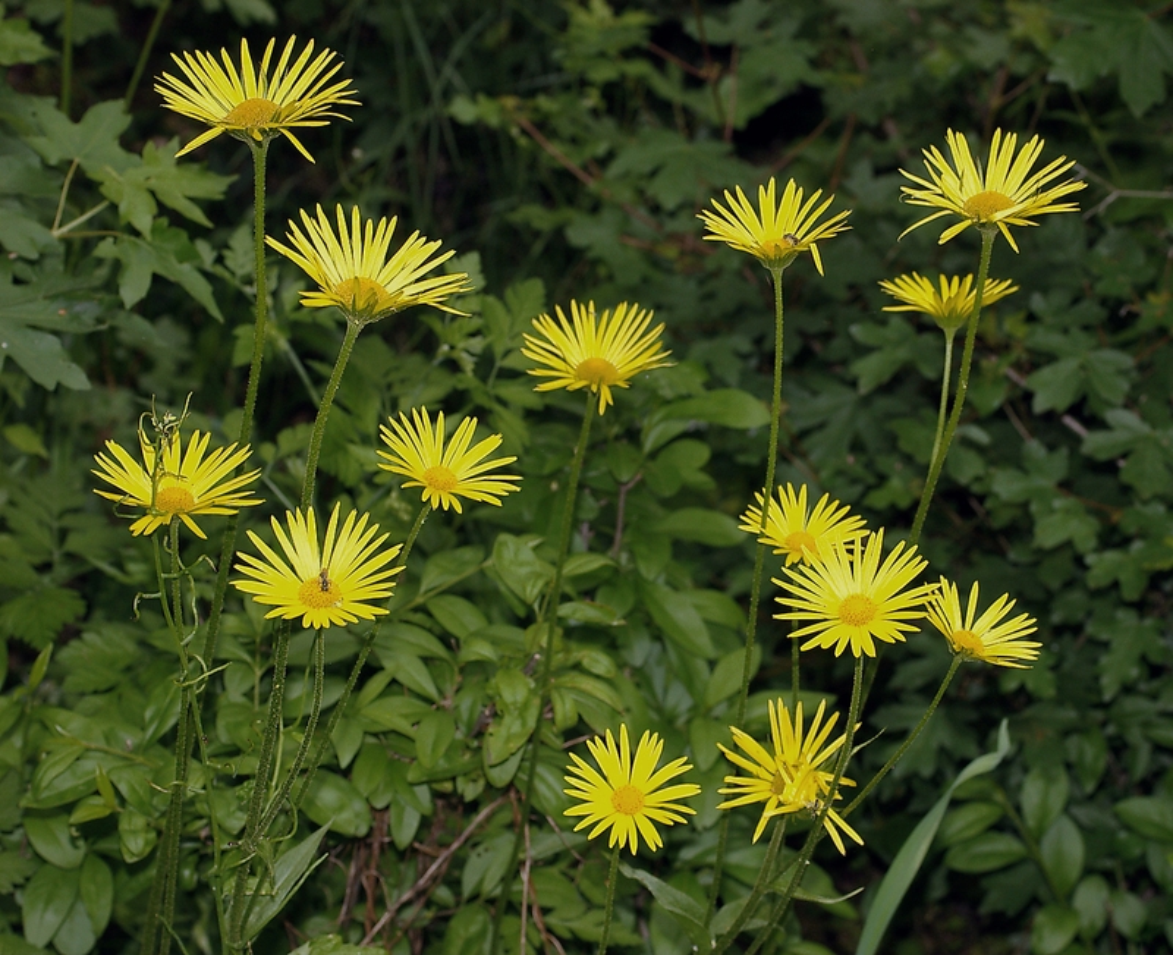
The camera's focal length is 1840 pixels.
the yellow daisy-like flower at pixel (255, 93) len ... 0.06 m
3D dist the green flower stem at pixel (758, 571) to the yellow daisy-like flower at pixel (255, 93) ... 0.21 m
